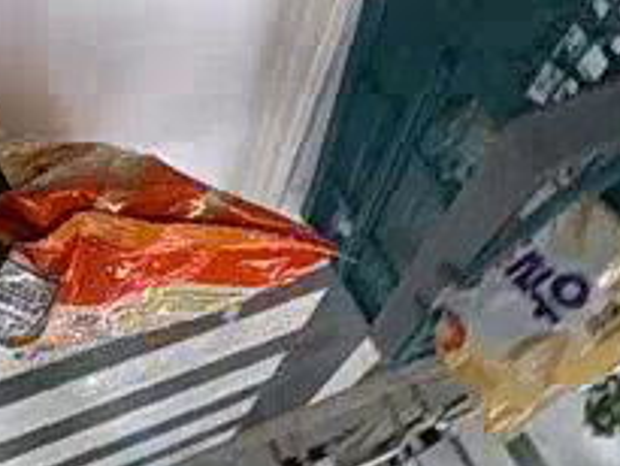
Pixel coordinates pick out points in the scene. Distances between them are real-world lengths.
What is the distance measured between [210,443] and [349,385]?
155.5 centimetres

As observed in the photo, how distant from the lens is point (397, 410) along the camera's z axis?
7.224 m

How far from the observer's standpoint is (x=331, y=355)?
505.5 centimetres

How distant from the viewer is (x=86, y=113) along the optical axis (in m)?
0.353

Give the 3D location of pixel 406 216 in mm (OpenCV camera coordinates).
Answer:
(64, -12, 459)

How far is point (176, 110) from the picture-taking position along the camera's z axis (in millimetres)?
391

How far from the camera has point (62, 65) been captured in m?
0.314

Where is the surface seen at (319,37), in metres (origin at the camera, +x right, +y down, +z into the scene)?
(0.004, -0.103, 0.348)

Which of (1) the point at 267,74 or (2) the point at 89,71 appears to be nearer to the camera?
(2) the point at 89,71

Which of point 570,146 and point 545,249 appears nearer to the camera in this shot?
point 570,146

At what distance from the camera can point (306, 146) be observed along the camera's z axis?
515 mm

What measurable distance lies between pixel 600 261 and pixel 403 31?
24.2 cm

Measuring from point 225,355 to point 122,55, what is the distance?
349.2cm

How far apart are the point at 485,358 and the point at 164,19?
352 mm

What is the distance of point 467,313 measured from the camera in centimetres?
52.8

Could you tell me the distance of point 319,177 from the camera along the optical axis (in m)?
0.549

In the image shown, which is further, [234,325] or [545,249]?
[234,325]

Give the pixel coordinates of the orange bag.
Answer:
[170,246]
